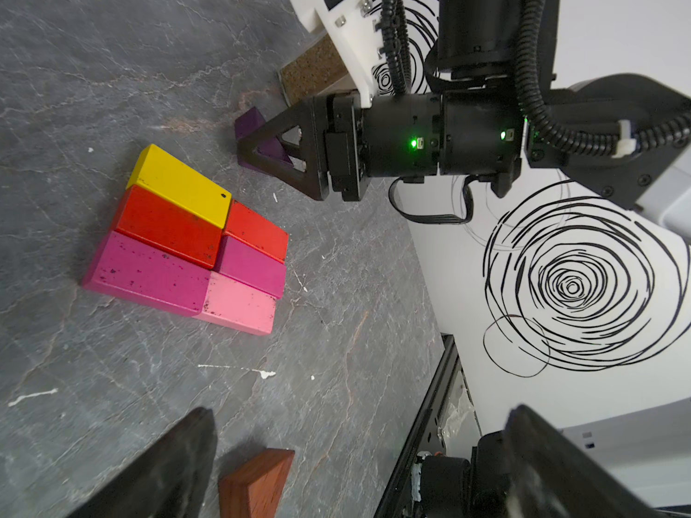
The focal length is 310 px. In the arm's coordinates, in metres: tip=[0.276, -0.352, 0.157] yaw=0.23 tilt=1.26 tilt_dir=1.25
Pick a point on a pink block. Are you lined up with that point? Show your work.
Pink block: pixel (137, 273)
Spot straight below the gripper: (121, 418)
Offset right in the image ≈ -0.019 m, after correcting for the viewing angle (in raw pixels, the point is right of the landing spot)
Offset up in the image ≈ 0.067 m
Image right, in the arm's axes = (cos(yaw), sin(yaw)) = (cos(0.23), sin(0.23)) = (0.974, 0.228)
Image up, in the arm's axes = (-sin(yaw), cos(yaw)) = (-0.228, 0.974)
Move = offset right × image right + offset up × image up = -0.019 × (0.974, 0.228) + 0.067 × (-0.228, 0.974) = (-0.034, 0.061) m
Goal = tip + move = (0.276, -0.352) + (-0.034, 0.061) = (0.242, -0.291) m
Length of the move = √((-0.034)² + 0.061²) = 0.070 m
Lined up (within 0.02 m)? 0.070 ≥ 0.02, so no
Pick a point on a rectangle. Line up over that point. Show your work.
Rectangle: pixel (149, 219)
Spot straight below the gripper: (121, 418)
Offset right in the image ≈ -0.022 m, after correcting for the viewing angle (in raw pixels, the point is right of the landing spot)
Offset up in the image ≈ 0.099 m
Image right, in the arm's axes = (cos(yaw), sin(yaw)) = (cos(0.23), sin(0.23)) = (0.974, 0.228)
Image up, in the arm's axes = (-sin(yaw), cos(yaw)) = (-0.228, 0.974)
Move = offset right × image right + offset up × image up = -0.022 × (0.974, 0.228) + 0.099 × (-0.228, 0.974) = (-0.044, 0.091) m
Goal = tip + move = (0.276, -0.352) + (-0.044, 0.091) = (0.232, -0.261) m
Length of the move = √((-0.044)² + 0.091²) = 0.101 m
Lined up before the move (within 0.02 m)? 0.101 ≥ 0.02, so no
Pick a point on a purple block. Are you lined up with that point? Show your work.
Purple block: pixel (242, 264)
Spot straight below the gripper: (121, 418)
Offset right in the image ≈ 0.047 m
Offset up in the image ≈ 0.097 m
Image right, in the arm's axes = (cos(yaw), sin(yaw)) = (cos(0.23), sin(0.23)) = (0.974, 0.228)
Image up, in the arm's axes = (-sin(yaw), cos(yaw)) = (-0.228, 0.974)
Move = offset right × image right + offset up × image up = 0.047 × (0.974, 0.228) + 0.097 × (-0.228, 0.974) = (0.024, 0.105) m
Goal = tip + move = (0.276, -0.352) + (0.024, 0.105) = (0.300, -0.247) m
Length of the move = √(0.024² + 0.105²) = 0.108 m
Lined up (within 0.02 m)? 0.108 ≥ 0.02, so no
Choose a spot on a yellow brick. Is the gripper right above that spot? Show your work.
Yellow brick: pixel (162, 173)
Spot straight below the gripper: (121, 418)
Offset right in the image ≈ -0.023 m, after correcting for the viewing angle (in raw pixels, the point is right of the landing spot)
Offset up in the image ≈ 0.131 m
Image right, in the arm's axes = (cos(yaw), sin(yaw)) = (cos(0.23), sin(0.23)) = (0.974, 0.228)
Image up, in the arm's axes = (-sin(yaw), cos(yaw)) = (-0.228, 0.974)
Move = offset right × image right + offset up × image up = -0.023 × (0.974, 0.228) + 0.131 × (-0.228, 0.974) = (-0.052, 0.122) m
Goal = tip + move = (0.276, -0.352) + (-0.052, 0.122) = (0.224, -0.230) m
Length of the move = √((-0.052)² + 0.122²) = 0.133 m
Lined up (within 0.02 m)? 0.133 ≥ 0.02, so no
